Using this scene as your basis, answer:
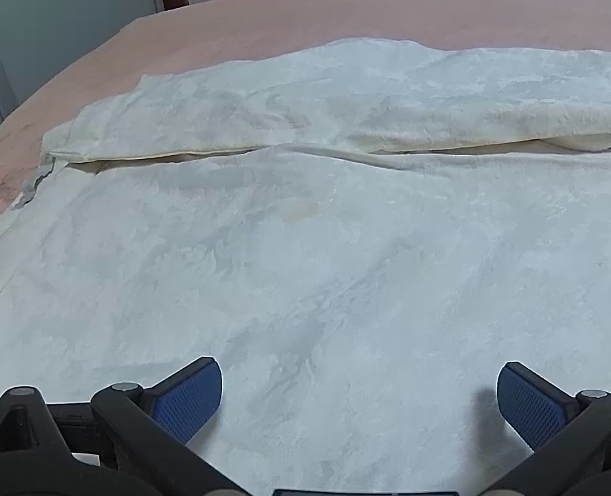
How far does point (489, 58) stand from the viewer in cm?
36.0

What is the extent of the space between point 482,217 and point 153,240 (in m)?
0.17

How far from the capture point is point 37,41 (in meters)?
0.88

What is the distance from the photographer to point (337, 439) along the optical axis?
148mm

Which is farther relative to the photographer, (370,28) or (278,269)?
(370,28)

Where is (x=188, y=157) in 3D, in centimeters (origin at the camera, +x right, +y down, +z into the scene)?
(-7.4, -5.6, 28.9)

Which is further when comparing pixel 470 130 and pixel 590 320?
pixel 470 130

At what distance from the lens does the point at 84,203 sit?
0.28m

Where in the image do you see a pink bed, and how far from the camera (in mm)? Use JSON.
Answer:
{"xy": [307, 11], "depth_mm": 636}

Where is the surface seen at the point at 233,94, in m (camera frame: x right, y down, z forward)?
(-0.050, -0.102, 0.305)

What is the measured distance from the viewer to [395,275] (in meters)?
0.20

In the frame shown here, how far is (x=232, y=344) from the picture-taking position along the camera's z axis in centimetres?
18.5

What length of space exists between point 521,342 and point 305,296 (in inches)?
3.49

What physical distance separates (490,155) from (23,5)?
3.423 ft

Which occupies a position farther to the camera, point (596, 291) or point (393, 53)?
point (393, 53)

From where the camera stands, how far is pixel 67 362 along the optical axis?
7.41 inches

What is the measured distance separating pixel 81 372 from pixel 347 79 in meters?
0.26

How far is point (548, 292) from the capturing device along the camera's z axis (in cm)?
17.8
